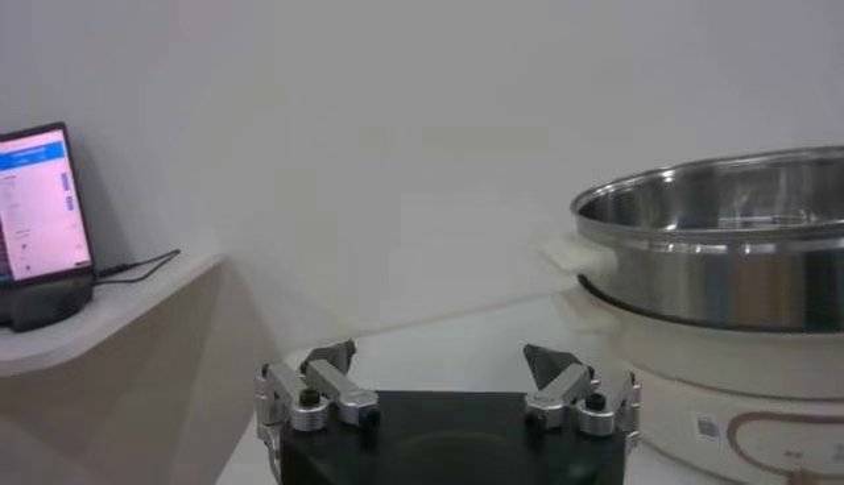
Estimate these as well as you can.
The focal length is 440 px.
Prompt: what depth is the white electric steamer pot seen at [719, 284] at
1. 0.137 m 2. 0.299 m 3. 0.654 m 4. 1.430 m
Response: 2.

